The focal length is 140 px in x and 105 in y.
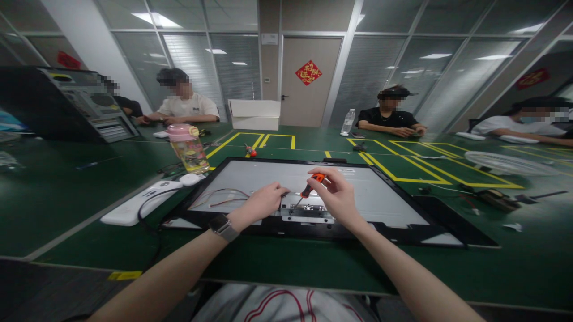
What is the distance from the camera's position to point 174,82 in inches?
50.89

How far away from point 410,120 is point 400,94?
0.418 m

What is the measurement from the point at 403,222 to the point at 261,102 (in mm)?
1039

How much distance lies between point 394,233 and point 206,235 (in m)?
0.373

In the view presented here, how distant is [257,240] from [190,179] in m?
0.313

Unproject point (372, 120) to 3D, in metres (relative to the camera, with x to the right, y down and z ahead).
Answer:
(0.928, -0.481, 1.422)

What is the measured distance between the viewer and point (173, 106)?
58.15 inches

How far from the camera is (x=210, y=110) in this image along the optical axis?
1.388 meters

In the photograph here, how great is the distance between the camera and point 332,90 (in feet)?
8.846

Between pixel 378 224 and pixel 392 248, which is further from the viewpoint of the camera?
pixel 378 224

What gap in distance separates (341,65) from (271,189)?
3155mm

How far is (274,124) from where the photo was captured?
103.0 cm

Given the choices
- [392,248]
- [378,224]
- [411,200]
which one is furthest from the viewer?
[411,200]

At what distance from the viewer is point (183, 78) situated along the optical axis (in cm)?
131.5

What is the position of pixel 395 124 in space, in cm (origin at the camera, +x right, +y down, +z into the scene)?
(115.7, -41.8, 140.8)

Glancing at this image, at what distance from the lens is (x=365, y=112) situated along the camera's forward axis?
4.730 ft

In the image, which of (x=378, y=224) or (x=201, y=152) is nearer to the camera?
(x=378, y=224)

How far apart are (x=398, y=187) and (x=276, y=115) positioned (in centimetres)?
88.2

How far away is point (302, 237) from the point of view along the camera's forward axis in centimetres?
27.6

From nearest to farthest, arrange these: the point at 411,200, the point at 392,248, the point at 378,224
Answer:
the point at 392,248 < the point at 378,224 < the point at 411,200

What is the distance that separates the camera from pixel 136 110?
1.663 meters

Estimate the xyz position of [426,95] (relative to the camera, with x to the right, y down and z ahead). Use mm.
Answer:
(3103, -1733, 2958)
